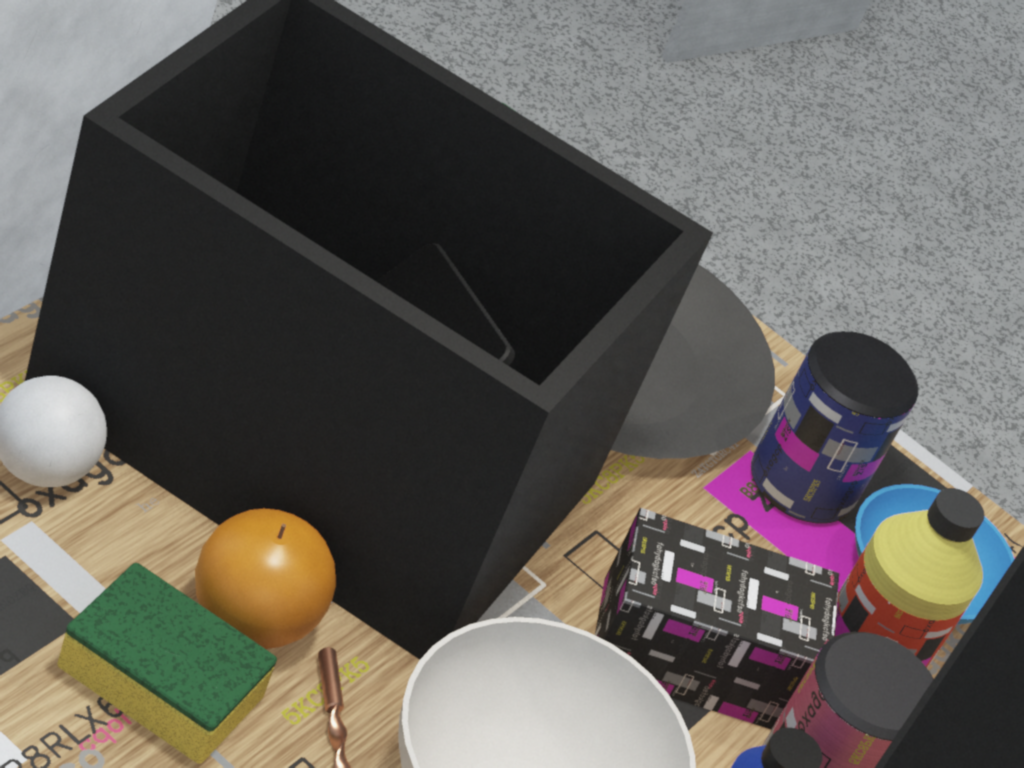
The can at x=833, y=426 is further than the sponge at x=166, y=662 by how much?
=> 21 cm.
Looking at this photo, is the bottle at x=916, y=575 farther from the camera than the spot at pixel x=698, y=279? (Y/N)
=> N.
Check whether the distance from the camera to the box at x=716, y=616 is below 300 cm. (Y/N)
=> Y.
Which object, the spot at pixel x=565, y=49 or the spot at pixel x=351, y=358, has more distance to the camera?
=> The spot at pixel x=565, y=49.
